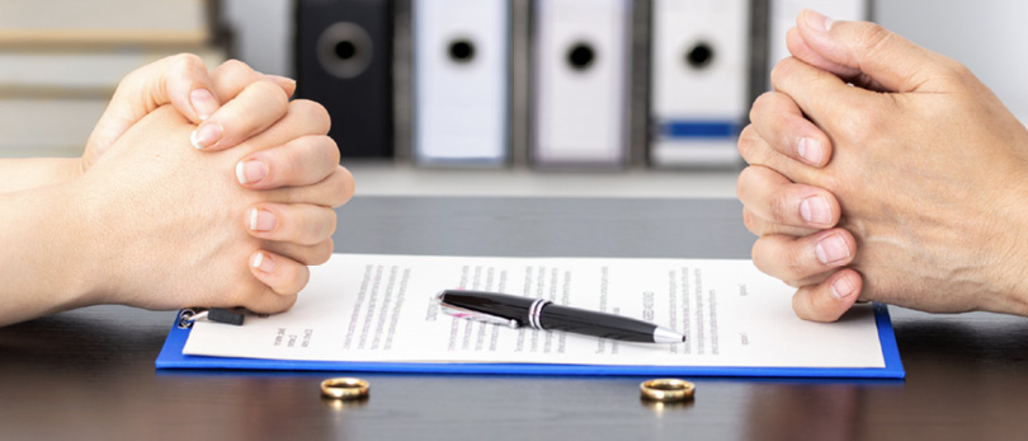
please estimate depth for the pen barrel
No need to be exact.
774 mm
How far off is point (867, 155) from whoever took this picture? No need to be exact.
792 mm
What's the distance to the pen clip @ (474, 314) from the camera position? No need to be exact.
803 mm
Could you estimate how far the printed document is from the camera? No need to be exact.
853 mm
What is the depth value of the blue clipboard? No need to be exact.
746 mm
